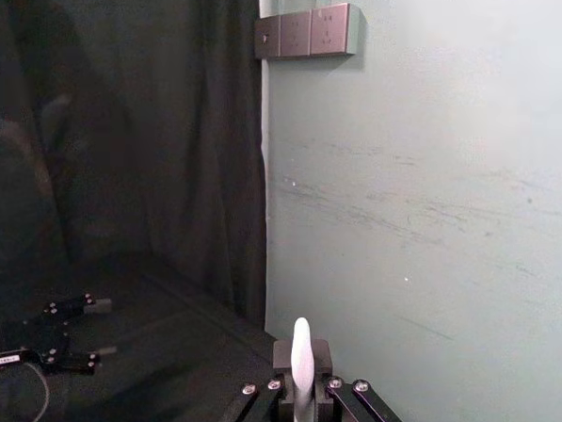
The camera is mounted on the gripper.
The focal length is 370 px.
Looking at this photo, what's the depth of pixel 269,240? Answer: Approximately 103.6 centimeters.
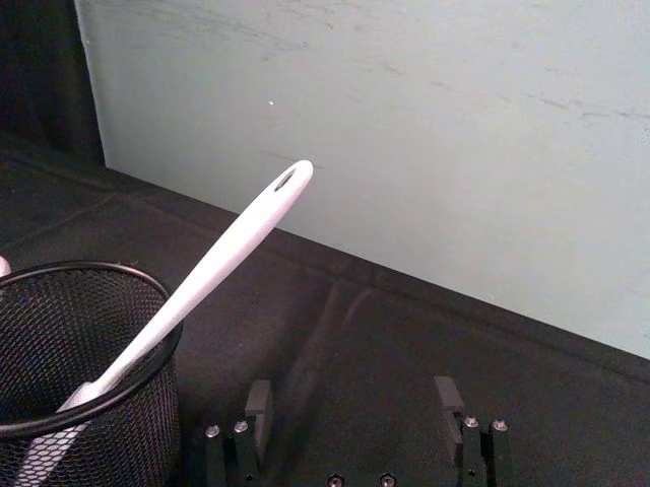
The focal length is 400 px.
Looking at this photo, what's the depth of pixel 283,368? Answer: Approximately 28.1 centimeters.
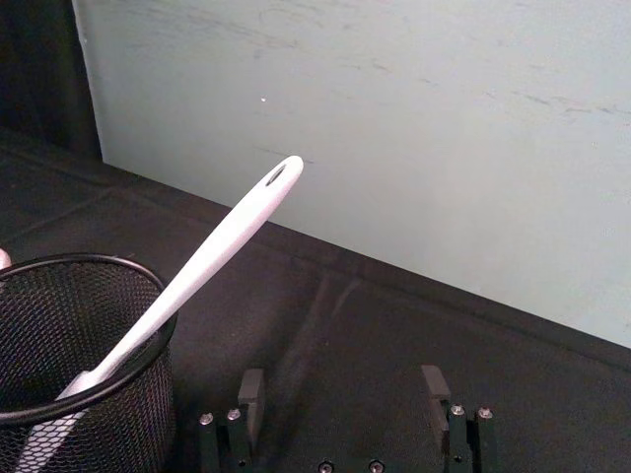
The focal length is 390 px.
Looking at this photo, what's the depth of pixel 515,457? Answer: Approximately 24.5 centimeters.
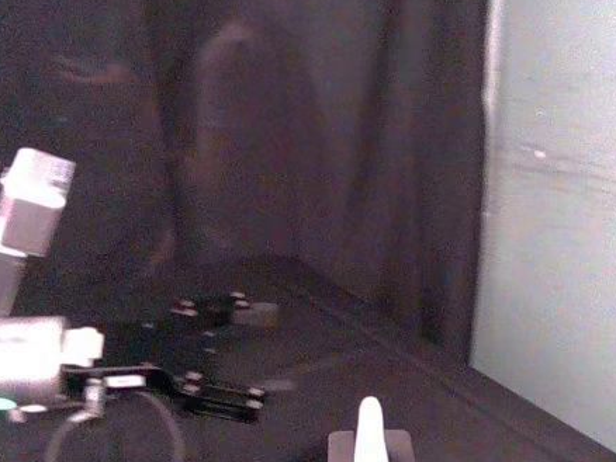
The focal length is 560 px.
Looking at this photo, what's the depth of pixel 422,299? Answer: Approximately 96.1 centimeters.
